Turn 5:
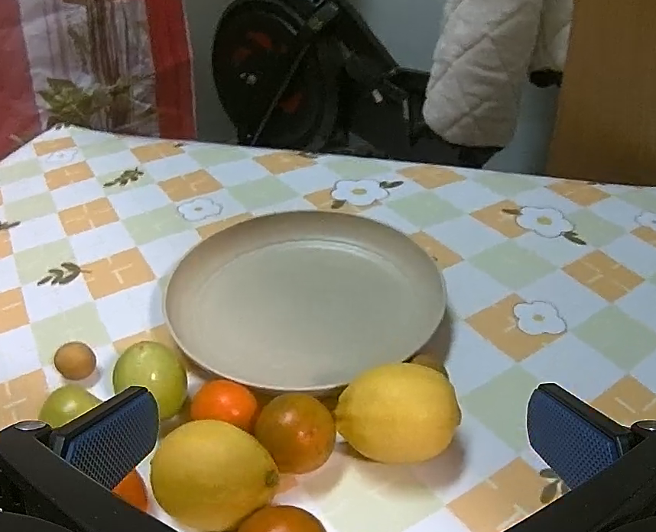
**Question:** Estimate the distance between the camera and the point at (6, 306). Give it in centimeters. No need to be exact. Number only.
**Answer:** 42

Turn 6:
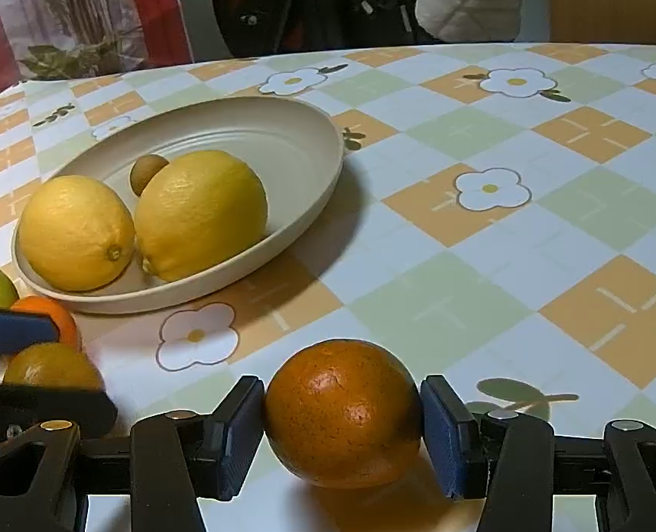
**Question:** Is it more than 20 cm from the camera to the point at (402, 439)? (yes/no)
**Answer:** no

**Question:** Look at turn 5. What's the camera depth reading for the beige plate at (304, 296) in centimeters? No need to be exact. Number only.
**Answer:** 42

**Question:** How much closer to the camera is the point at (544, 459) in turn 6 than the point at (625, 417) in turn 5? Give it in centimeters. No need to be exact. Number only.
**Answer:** 24

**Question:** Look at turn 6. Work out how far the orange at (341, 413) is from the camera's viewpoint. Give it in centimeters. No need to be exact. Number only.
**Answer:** 13

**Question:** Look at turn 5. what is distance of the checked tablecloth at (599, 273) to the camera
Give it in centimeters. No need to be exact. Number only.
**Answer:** 44

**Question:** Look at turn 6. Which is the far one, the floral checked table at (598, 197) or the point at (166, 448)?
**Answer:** floral checked table at (598, 197)

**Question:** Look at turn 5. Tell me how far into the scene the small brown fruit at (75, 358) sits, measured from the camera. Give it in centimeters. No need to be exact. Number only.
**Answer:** 35

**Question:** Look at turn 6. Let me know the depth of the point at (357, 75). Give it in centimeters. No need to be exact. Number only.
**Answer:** 44

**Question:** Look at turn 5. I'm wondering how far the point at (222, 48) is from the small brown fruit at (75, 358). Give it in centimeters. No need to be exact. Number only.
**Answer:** 135

